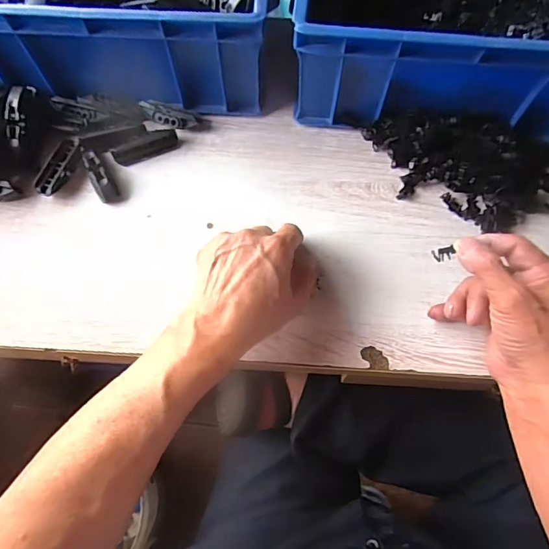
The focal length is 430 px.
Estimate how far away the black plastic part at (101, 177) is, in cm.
45.2
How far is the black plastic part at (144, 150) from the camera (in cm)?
47.1
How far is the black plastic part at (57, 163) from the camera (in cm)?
45.6
